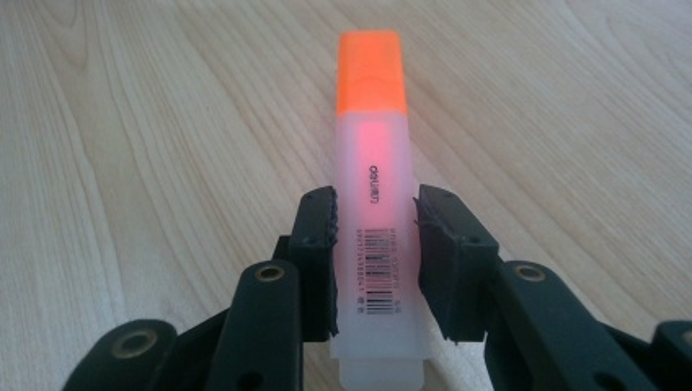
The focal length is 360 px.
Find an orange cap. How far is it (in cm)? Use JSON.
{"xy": [371, 72], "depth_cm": 10.7}
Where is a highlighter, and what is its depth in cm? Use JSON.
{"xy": [381, 349], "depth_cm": 7.3}
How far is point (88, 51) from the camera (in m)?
0.186
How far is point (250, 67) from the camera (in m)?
0.172
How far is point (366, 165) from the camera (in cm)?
9.0
